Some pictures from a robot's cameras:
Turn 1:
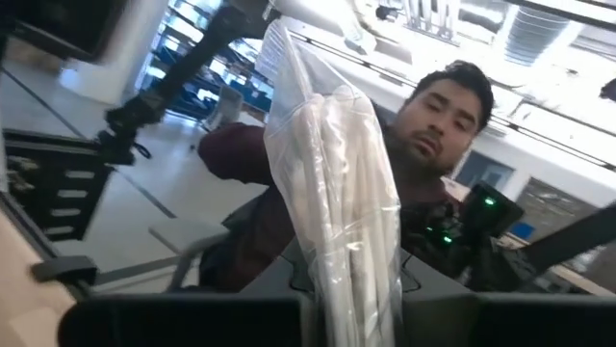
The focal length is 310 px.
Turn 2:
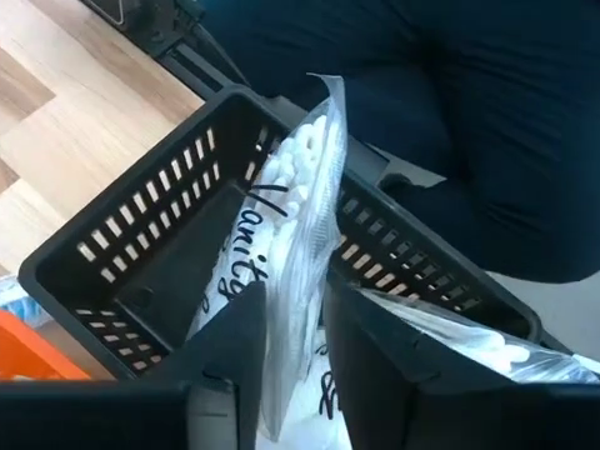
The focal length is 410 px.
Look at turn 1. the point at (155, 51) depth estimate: 424 cm
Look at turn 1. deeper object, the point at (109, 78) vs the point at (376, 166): the point at (109, 78)
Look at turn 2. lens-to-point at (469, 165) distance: 60 cm
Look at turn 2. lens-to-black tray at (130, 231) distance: 16 cm
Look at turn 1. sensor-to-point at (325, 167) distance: 8 cm
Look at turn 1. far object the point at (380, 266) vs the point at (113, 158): the point at (113, 158)
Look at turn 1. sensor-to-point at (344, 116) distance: 8 cm
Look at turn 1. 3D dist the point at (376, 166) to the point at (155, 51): 498 cm
